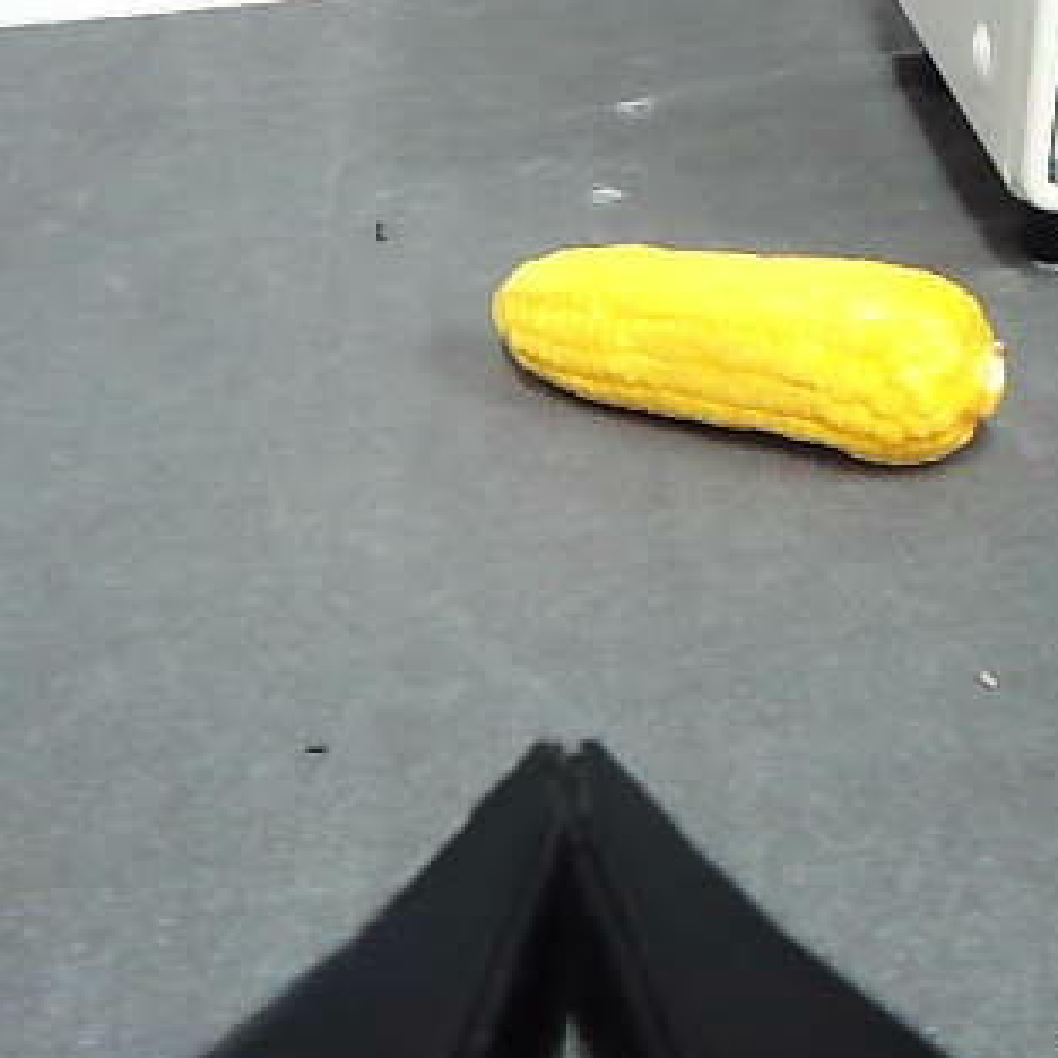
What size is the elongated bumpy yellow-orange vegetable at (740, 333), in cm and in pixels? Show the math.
Physical span ≈ 13.0 cm
Opposite edges: (503, 286), (1002, 386)
Span in pixels = √((1002 − 503)² + (386 − 286)²) = 509 px
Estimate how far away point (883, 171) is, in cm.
50.6
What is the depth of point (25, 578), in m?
0.357
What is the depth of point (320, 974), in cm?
9.1
